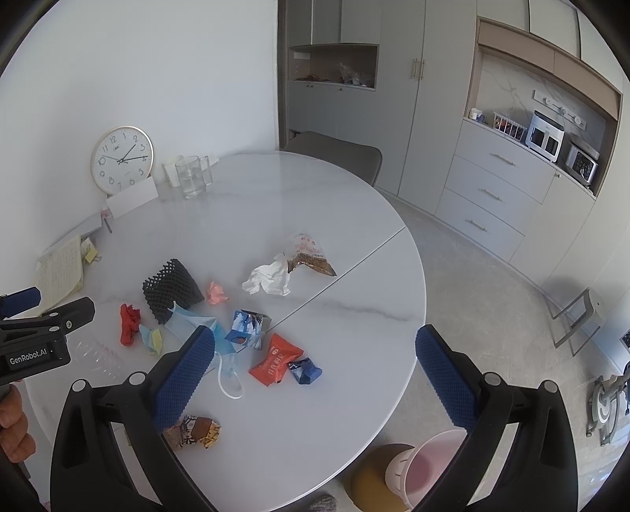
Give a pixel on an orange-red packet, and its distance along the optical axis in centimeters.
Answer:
[275, 358], 33.3 centimeters

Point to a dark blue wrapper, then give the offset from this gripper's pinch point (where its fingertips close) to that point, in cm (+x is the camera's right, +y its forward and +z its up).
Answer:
(305,370), offset (-1.3, 18.3, -11.7)

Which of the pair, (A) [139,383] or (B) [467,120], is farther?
(B) [467,120]

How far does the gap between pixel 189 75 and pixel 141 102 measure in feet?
0.68

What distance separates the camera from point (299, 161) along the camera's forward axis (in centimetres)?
90.4

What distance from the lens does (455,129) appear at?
4.568 feet

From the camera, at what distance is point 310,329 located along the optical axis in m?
0.40

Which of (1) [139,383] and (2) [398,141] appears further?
(2) [398,141]

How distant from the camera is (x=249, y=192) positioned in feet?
2.36

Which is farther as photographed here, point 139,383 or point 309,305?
point 309,305

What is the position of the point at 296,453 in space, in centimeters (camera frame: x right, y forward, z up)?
(-2.5, 25.4, -26.5)

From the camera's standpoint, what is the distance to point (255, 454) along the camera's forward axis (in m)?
0.25

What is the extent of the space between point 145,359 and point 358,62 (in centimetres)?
266.7

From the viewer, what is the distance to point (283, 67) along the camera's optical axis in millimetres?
2106

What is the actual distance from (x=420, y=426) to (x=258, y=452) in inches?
37.44

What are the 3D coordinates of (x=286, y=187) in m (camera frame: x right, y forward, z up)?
(-0.088, 0.743, 0.229)

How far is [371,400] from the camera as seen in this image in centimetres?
31.3

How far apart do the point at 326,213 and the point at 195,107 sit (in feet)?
2.21

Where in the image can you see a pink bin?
(423, 466)

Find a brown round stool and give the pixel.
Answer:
(370, 473)

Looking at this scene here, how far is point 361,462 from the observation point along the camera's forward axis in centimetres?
58.7
